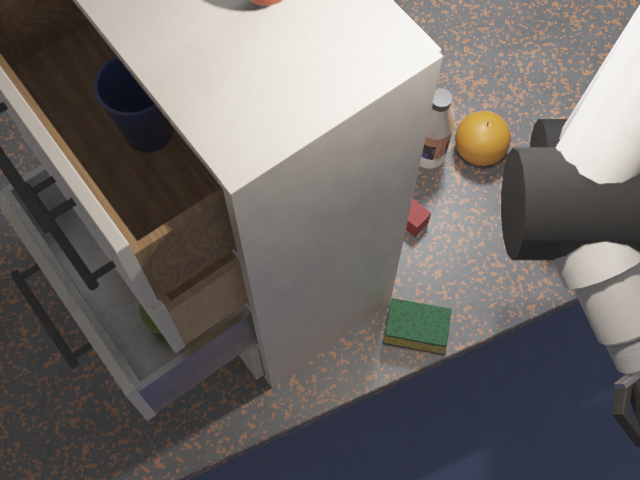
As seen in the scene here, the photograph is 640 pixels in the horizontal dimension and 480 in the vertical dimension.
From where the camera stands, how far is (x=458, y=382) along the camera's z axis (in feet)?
6.099

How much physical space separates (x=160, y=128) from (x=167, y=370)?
0.282m

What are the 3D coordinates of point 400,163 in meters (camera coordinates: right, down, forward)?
(0.078, -0.074, 0.833)

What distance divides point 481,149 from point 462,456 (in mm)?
787

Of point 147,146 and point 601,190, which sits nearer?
point 601,190

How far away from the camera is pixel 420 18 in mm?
1449

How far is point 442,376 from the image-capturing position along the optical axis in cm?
186.4

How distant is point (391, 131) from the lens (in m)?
0.757

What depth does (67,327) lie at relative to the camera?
1.228 m

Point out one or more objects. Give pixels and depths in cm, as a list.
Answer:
- cup (130, 98): 82.1 cm
- sponge (418, 325): 118.9 cm

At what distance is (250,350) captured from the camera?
1066 mm

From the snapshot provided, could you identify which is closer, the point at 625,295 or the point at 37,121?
the point at 37,121

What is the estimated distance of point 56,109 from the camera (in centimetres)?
85.0

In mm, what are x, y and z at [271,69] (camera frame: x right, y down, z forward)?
(-39, -139, 699)

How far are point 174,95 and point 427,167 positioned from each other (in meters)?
0.684

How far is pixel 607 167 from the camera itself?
762 mm

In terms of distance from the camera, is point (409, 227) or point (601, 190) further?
point (409, 227)

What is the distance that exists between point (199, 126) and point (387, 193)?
261mm
